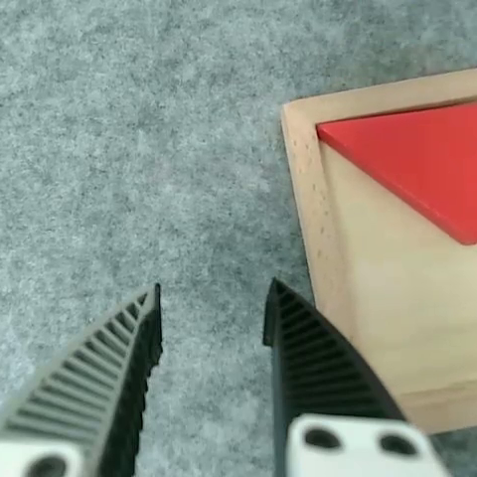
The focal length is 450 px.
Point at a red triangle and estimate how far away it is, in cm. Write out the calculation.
Position in the image: (439, 160)
Edge pixels: (422, 109), (438, 226)
Span in the image = √((438 - 422)² + (226 - 109)²) = 118 px
Actual span ≈ 4.3 cm
Distance from the camera = focal length · actual span / span in the image = 450 · 4.3 / 118 = 16.4 cm
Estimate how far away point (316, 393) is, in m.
0.09
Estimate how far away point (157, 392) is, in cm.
16.8
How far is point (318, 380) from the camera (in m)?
0.09
